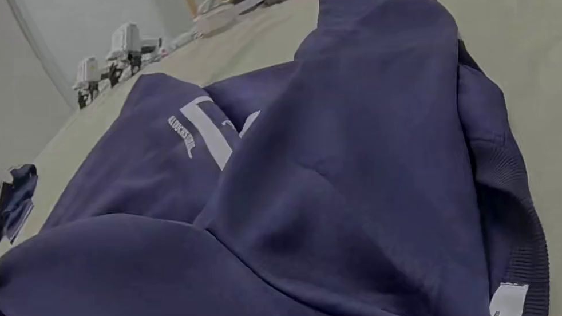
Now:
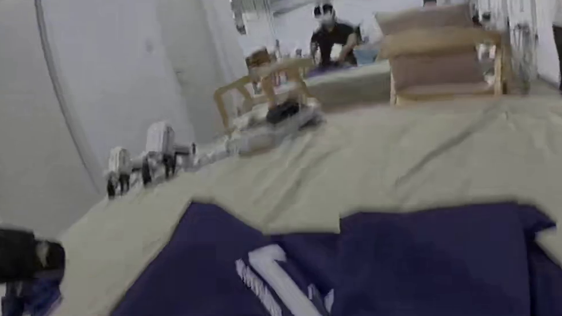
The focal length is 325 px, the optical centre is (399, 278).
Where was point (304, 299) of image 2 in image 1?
[217, 130]
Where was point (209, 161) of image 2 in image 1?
[172, 50]
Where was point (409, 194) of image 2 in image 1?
hidden
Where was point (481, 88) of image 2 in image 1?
out of view
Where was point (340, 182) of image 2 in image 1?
[287, 39]
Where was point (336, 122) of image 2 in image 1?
out of view
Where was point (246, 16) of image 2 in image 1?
out of view
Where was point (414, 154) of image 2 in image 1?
hidden
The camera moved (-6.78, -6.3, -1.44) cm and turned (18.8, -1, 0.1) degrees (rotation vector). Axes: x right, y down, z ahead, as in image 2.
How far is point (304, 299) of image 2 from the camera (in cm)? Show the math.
In image 1: (217, 130)
Lens distortion: too large to triangulate
Depth by eye ≈ 27.7 cm
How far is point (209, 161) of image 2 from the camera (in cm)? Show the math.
In image 1: (172, 50)
Lens distortion: too large to triangulate
Depth by eye ≈ 83.4 cm
